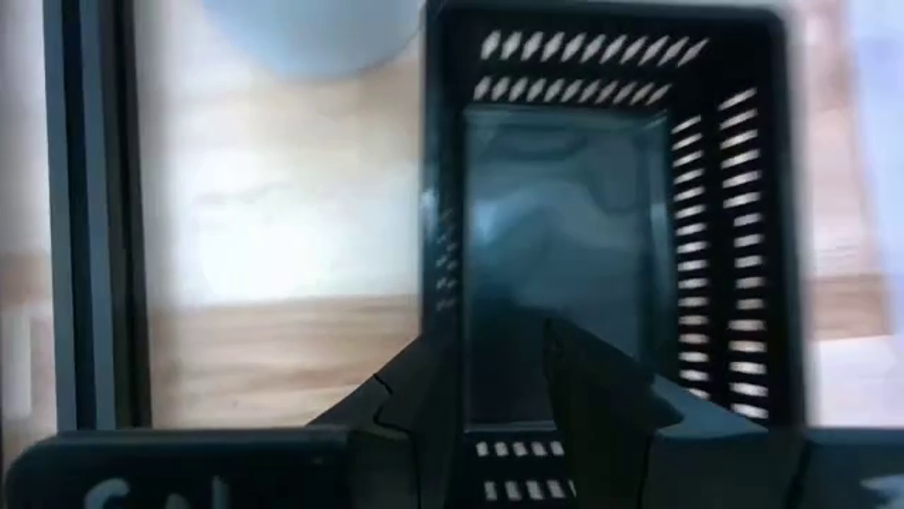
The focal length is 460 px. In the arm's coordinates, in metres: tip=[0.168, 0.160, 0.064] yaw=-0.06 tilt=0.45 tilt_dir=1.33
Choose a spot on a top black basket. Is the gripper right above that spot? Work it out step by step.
Top black basket: at (608, 105)
Where the gripper would land: (464, 323)
Offset right in the picture ≈ 0.063 m
Offset up in the picture ≈ 0.093 m
Picture right, in the arm's axes = (cos(yaw), sin(yaw)) = (cos(-0.06), sin(-0.06)) = (0.998, -0.060)
Picture up, in the arm's axes = (-sin(yaw), cos(yaw)) = (0.060, 0.998)
Move = offset right · picture right + offset up · picture up = 0.063 · (0.998, -0.060) + 0.093 · (0.060, 0.998) = (0.068, 0.089) m
Goal = tip + move = (0.168, 0.160) + (0.068, 0.089) = (0.236, 0.249) m
Length of the move = √(0.068² + 0.089²) = 0.112 m
Lined up (within 0.02 m)? 0.112 ≥ 0.02, so no
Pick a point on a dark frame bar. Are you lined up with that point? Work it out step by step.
Dark frame bar: at (89, 41)
Where the gripper would land: (464, 323)
Offset right in the picture ≈ -0.146 m
Offset up in the picture ≈ 0.108 m
Picture right, in the arm's axes = (cos(yaw), sin(yaw)) = (cos(-0.06), sin(-0.06)) = (0.998, -0.060)
Picture up, in the arm's axes = (-sin(yaw), cos(yaw)) = (0.060, 0.998)
Move = offset right · picture right + offset up · picture up = -0.146 · (0.998, -0.060) + 0.108 · (0.060, 0.998) = (-0.139, 0.117) m
Goal = tip + move = (0.168, 0.160) + (-0.139, 0.117) = (0.029, 0.277) m
Length of the move = √((-0.139)² + 0.117²) = 0.182 m
Lined up (within 0.02 m)? 0.182 ≥ 0.02, so no
